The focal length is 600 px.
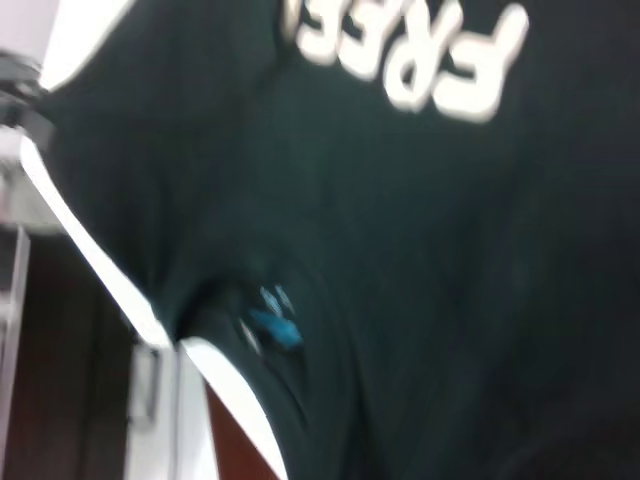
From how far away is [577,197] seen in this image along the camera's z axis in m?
0.234

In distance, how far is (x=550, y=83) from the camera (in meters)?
0.247

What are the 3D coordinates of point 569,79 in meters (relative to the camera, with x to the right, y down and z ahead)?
(0.096, -0.064, 0.242)

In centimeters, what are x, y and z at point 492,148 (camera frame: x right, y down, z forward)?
(7.2, -4.0, 26.2)

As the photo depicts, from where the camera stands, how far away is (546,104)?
0.811 feet

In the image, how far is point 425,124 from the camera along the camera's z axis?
28.8 cm

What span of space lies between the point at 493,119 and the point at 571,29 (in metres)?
0.045

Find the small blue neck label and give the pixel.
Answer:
(273,323)

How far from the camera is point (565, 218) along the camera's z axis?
0.770 ft

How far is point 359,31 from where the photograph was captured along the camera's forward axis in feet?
1.077

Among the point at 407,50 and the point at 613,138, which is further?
the point at 407,50

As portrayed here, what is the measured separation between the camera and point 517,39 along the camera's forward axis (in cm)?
26.0

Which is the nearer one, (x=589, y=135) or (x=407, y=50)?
(x=589, y=135)

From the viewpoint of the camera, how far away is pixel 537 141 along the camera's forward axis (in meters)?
0.248

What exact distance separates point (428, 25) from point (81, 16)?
1.586 feet

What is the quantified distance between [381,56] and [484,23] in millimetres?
59

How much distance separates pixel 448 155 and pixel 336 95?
0.088 metres
